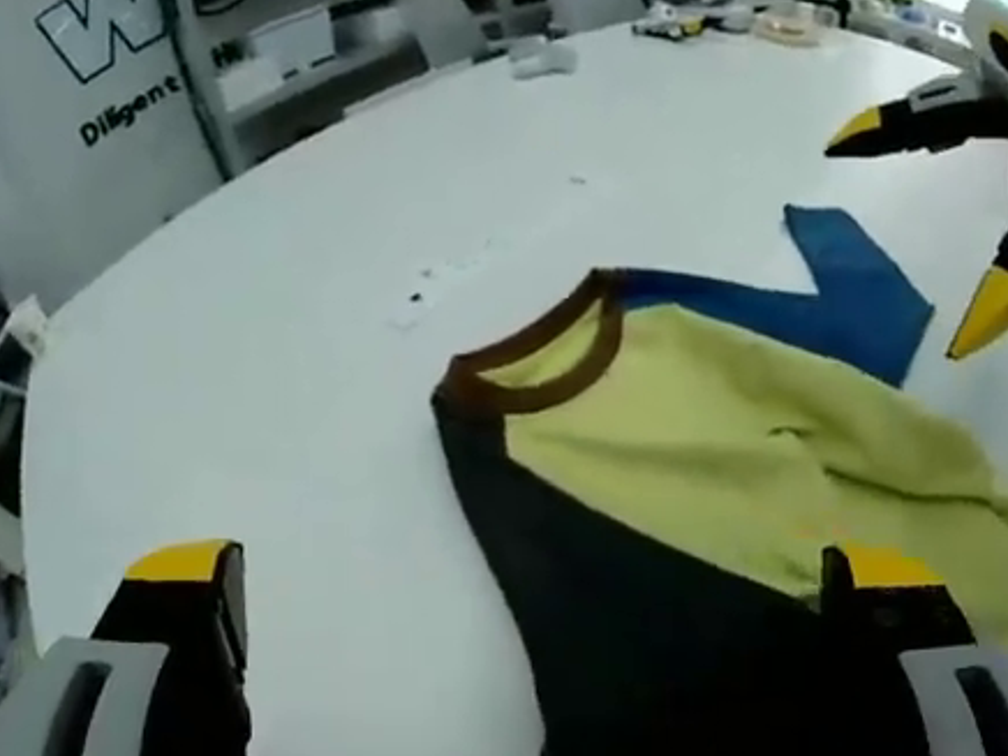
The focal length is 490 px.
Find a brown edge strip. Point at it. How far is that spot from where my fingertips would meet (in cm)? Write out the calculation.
Where the fingertips would meet: at (532, 524), depth ≈ 12.4 cm
Brown edge strip: at (468, 391), depth ≈ 29.4 cm
Forward = object depth − fingertip depth = 29.4 − 12.4 = 17.0 cm
Right of the fingertips ≈ -4.2 cm
Down from the fingertips ≈ -1.6 cm
Total distance = √(forward² + right² + down²) = √(17.0² + (-4.2)² + (-1.6)²) = 17.6 cm
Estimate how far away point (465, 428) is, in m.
0.281
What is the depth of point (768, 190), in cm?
47.0
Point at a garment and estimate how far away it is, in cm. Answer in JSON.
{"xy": [657, 461], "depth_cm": 26.6}
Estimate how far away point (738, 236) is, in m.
0.416
